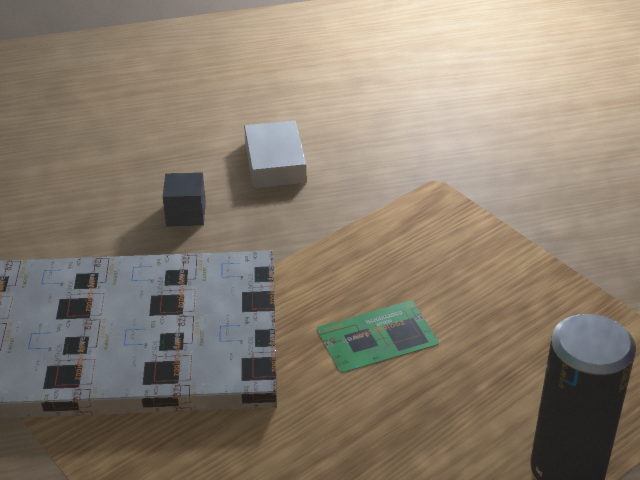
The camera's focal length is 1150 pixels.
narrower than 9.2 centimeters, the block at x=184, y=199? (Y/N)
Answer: Y
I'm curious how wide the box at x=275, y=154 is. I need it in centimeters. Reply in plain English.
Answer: The box at x=275, y=154 is roughly 5.1 centimeters across.
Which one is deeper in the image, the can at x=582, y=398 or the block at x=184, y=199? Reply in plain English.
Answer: Between the block at x=184, y=199 and the can at x=582, y=398, the one lying at greater depth is the block.
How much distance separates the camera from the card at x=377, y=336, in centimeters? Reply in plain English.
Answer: The card at x=377, y=336 lies at roughly 92.3 centimeters from the camera.
